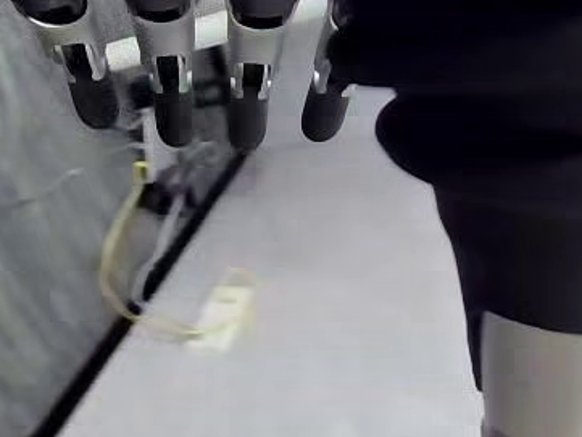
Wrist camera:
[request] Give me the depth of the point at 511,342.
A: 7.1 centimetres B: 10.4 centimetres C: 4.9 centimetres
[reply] A
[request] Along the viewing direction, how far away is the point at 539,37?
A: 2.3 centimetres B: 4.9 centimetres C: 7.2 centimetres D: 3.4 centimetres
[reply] B
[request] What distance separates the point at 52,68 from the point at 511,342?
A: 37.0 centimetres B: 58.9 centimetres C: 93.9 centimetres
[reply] C
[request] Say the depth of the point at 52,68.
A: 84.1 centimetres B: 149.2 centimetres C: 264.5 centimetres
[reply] A
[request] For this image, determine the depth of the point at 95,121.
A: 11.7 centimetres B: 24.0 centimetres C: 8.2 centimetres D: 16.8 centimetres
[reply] D
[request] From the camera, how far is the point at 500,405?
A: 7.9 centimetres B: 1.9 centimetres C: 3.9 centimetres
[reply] A
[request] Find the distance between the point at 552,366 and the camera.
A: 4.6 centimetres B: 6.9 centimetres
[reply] B
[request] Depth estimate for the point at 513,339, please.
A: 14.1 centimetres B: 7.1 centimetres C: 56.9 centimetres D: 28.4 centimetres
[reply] B
